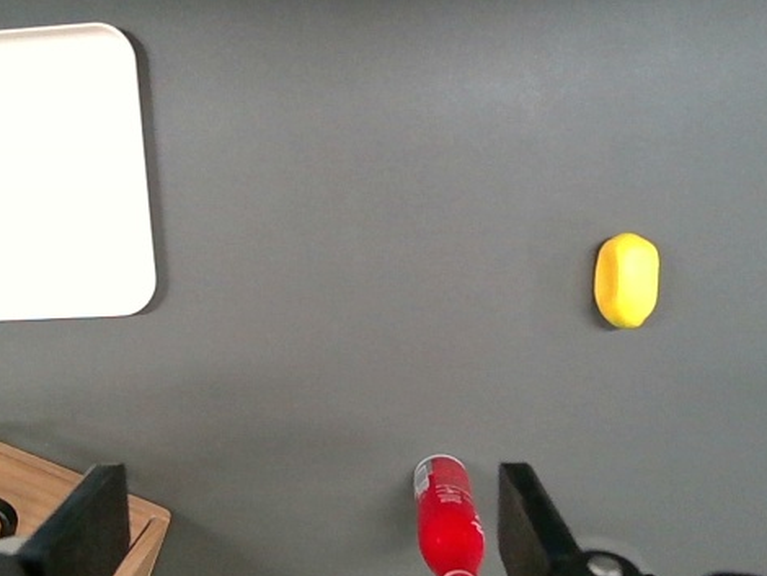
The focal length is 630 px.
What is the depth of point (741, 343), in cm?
57.3
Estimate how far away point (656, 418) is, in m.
0.584
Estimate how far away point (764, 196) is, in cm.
55.8
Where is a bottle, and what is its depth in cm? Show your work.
Location: (452, 544)
Endpoints: (420, 542), (483, 537)
Size in the image = sqrt((483 - 420)^2 + (542 - 537)^2) = 63 px
Actual size: about 4.8 cm
Depth = focal length * actual size / size in the image = 630 * 4.8 / 63 = 48.0 cm
